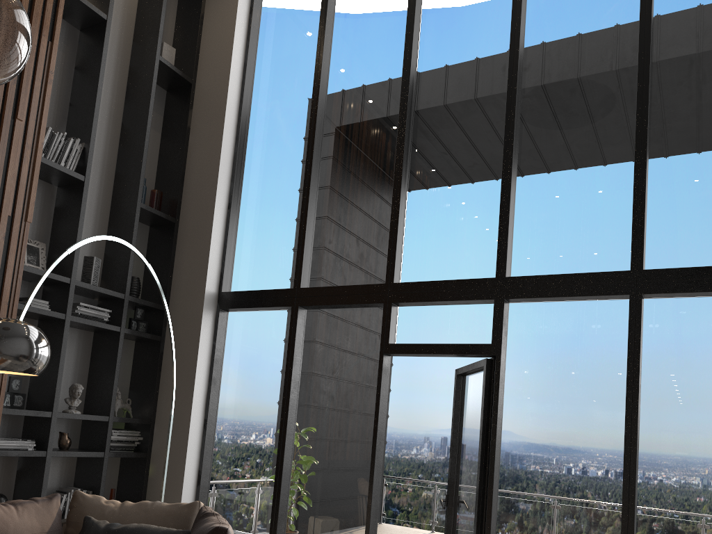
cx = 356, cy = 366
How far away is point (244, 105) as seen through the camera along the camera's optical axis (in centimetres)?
567

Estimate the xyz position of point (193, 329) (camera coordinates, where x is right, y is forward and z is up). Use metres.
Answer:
(-1.42, 5.32, 0.32)

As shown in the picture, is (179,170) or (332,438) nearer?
(332,438)

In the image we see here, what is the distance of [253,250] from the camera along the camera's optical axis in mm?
5472

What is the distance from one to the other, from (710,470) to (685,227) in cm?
148

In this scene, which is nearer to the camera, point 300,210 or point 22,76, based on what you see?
point 22,76

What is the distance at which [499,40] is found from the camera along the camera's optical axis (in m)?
4.56

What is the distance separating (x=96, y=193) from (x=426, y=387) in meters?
18.6

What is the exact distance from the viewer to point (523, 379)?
4130mm

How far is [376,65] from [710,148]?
2.68 metres

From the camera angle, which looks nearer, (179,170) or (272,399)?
(272,399)

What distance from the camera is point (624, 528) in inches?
142

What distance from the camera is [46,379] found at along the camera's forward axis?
4.64 m

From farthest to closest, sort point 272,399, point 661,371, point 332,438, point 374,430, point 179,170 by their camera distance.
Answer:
point 179,170 → point 272,399 → point 332,438 → point 374,430 → point 661,371

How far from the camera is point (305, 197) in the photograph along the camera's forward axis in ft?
16.8

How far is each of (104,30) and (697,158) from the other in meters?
4.51

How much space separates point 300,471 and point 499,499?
64.0 inches

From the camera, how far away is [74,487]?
4.89 meters

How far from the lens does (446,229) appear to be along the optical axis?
15.0ft

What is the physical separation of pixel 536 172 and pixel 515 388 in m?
1.53

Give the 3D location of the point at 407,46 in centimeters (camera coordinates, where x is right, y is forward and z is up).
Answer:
(41, 483, 254)

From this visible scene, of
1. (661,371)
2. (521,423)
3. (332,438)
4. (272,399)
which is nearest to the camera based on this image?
(661,371)

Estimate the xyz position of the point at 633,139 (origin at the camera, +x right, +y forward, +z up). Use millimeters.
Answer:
(1818, 3993, 1487)
